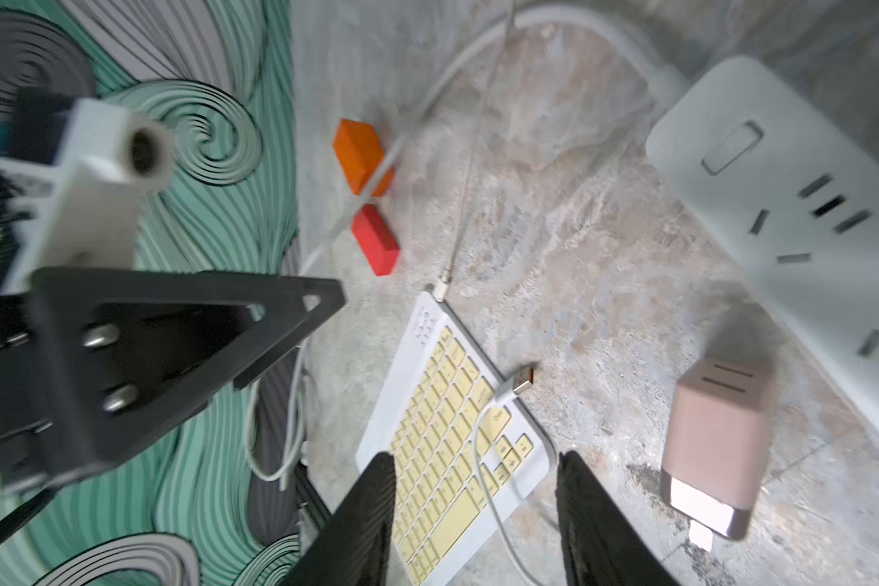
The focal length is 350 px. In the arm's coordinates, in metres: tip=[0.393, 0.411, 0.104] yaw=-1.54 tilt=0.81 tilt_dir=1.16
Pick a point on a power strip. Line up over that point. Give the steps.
Power strip: at (845, 252)
Where the gripper would land: (618, 362)
Offset right in the image: about 0.067 m
Offset up in the image: about 0.055 m
Image right, in the arm's axes = (cos(yaw), sin(yaw)) = (cos(-1.54), sin(-1.54)) = (0.031, -1.000)
Image up, in the arm's axes = (-sin(yaw), cos(yaw)) = (1.000, 0.031)
Move = offset right * image right + offset up * image up = 0.067 * (0.031, -1.000) + 0.055 * (1.000, 0.031) = (0.057, -0.065) m
Target = tip + move = (0.393, 0.411) + (0.057, -0.065) = (0.450, 0.346) m
Length of the move = sqrt(0.057^2 + (-0.065)^2) = 0.086 m
Lined up already (within 0.02 m)? 0.086 >= 0.02, so no
